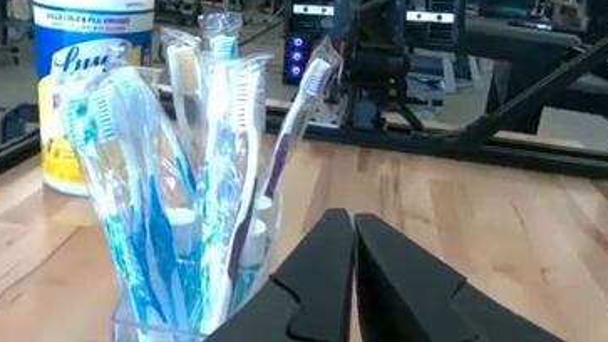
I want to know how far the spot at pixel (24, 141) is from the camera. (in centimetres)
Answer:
approx. 50.0 cm
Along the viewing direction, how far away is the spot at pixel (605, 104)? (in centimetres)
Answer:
approx. 70.9 cm
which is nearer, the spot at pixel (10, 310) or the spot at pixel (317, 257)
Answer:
the spot at pixel (317, 257)
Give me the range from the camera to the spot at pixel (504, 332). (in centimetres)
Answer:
approx. 6.2 cm
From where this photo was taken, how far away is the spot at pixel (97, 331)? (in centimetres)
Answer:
approx. 31.3 cm
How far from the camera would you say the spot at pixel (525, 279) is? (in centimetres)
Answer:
approx. 38.0 cm
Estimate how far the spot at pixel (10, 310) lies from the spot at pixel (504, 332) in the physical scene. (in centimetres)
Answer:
approx. 33.2 cm
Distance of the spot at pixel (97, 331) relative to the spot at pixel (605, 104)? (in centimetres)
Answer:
approx. 67.4 cm
